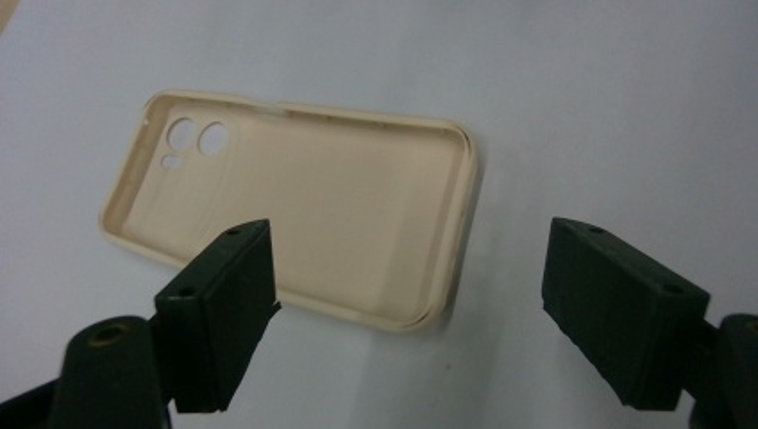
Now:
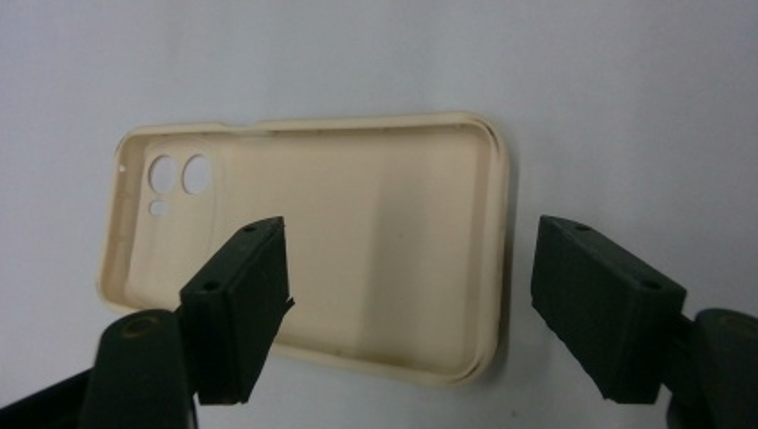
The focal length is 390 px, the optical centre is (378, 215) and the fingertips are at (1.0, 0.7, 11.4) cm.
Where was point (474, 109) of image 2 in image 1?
[457, 120]
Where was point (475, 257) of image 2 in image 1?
[437, 236]
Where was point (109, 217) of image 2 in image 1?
[125, 160]
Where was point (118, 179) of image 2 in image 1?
[141, 130]
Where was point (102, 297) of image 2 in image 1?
[102, 229]
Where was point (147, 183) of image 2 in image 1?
[165, 139]
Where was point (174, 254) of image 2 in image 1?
[176, 203]
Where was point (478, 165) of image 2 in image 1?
[452, 166]
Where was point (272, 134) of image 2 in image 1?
[288, 115]
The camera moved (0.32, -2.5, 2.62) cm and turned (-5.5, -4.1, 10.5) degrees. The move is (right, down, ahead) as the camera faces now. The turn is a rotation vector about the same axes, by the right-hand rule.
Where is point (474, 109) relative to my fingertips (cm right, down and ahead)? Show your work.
Same point in image 1: (457, 120)
Lens distortion: small
Without the rotation = (457, 120) rotated by (5.5, 4.1, -10.5) degrees = (466, 61)
Parallax in y = 61 - 109 = -48 px
Pixels from centre = 61 - 215 = -154 px
Depth = (focal length * move down - pixels from centre * move ahead) / parallax = (390 * (-2.5) - (-154) * 2.62) / (-48) = (-975 - (-403.48)) / (-48) = -571.52 / (-48) = 11.9 cm
Right of the camera = (x - centre x) * depth / focal length = (474 - 378) * 11.9 / 390 = 2.9 cm
Down from the camera = (y - centre y) * depth / focal length = (109 - 215) * 11.9 / 390 = -3.2 cm
From the fingertips = (right, down, depth) - fingertips = (2.9, -3.2, 11.9) - (1.0, 0.7, 11.4) = (1.9, -3.9, 0.5) cm
If I closed now, would that point be between the fingertips? no
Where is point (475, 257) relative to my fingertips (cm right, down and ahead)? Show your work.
Same point in image 1: (437, 236)
Lens distortion: small
Without the rotation = (437, 236) rotated by (5.5, 4.1, -10.5) degrees = (465, 185)
Parallax in y = 185 - 257 = -72 px
Pixels from centre = 185 - 215 = -30 px
Depth = (focal length * move down - pixels from centre * move ahead) / parallax = (390 * (-2.5) - (-30) * 2.62) / (-72) = (-975 - (-78.6)) / (-72) = -896.4 / (-72) = 12.4 cm
Right of the camera = (x - centre x) * depth / focal length = (475 - 378) * 12.4 / 390 = 3.1 cm
Down from the camera = (y - centre y) * depth / focal length = (257 - 215) * 12.4 / 390 = 1.3 cm
From the fingertips = (right, down, depth) - fingertips = (3.1, 1.3, 12.4) - (1.0, 0.7, 11.4) = (2.1, 0.6, 1.0) cm
If I closed now, would that point be between the fingertips? maybe
